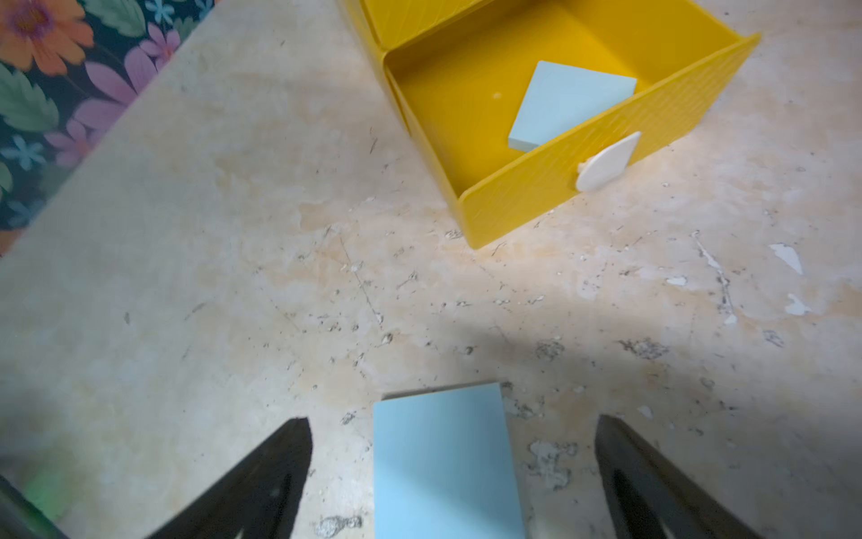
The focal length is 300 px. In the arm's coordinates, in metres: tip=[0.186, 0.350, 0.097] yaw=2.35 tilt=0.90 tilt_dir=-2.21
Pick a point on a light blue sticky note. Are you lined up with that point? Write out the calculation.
Light blue sticky note: pixel (444, 470)
Where the gripper would land, going straight down: (472, 423)
Gap right in the image ~ -0.015 m
Gap up in the image ~ -0.021 m
Image right, in the arm's axes = (cos(yaw), sin(yaw)) = (cos(2.35), sin(2.35)) = (-0.703, 0.711)
Image up, in the arm's axes = (-sin(yaw), cos(yaw)) = (-0.711, -0.703)
Move = gap right * image right + gap up * image up = -0.015 * (-0.703, 0.711) + (-0.021) * (-0.711, -0.703) = (0.025, 0.004) m
Target = tip + move = (0.186, 0.350) + (0.025, 0.004) = (0.211, 0.354) m
Distance to move = sqrt(0.025**2 + 0.004**2) = 0.025 m
Lined up (within 0.02 m)? 0.025 >= 0.02, so no
